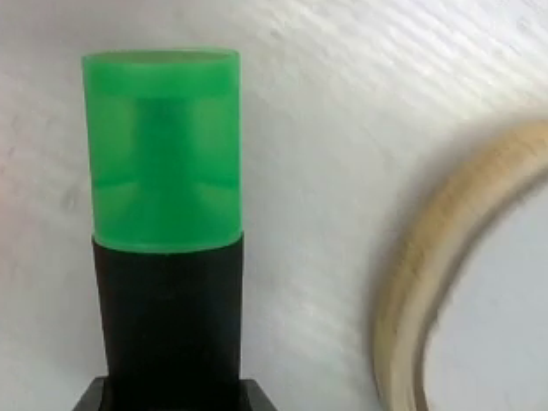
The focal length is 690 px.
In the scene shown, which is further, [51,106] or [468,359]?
[468,359]

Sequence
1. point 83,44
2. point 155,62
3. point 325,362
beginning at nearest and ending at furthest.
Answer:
point 155,62 → point 83,44 → point 325,362

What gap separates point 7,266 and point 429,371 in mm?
111

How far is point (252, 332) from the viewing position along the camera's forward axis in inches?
6.81

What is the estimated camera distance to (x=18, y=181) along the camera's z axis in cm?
15.5

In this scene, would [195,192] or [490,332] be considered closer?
[195,192]

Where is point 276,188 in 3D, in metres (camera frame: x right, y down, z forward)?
(0.000, -0.004, 0.164)

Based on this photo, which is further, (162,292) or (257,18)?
(257,18)

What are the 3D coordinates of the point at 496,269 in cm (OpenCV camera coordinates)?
(5.4, 1.6, 17.7)

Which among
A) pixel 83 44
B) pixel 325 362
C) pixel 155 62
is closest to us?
pixel 155 62

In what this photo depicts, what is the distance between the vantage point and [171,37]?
152 mm

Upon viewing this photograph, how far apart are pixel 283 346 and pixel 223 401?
0.046 m

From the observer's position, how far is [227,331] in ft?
0.412

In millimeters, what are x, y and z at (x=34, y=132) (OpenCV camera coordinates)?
(-54, -16, 153)

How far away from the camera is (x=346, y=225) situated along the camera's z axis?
0.169 meters

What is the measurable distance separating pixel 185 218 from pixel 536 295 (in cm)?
10.6

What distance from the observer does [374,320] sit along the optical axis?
0.176m

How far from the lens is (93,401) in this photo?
0.121 meters

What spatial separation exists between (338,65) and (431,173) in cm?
3.3

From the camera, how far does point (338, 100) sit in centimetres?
16.1

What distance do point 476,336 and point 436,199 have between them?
0.132 feet

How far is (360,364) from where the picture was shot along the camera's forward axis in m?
0.179

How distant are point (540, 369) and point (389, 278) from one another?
5.1 centimetres
